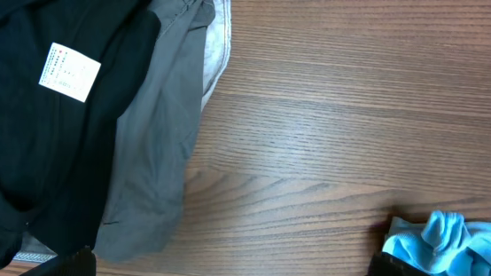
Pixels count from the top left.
(1) How wide is the small white sewn-in label where the fingers would close on it? In millimetres, please.
Solution: around 32 mm
(2) Which is more close to camera, the small white sewn-in label or the grey garment at [158, 123]?
Solution: the small white sewn-in label
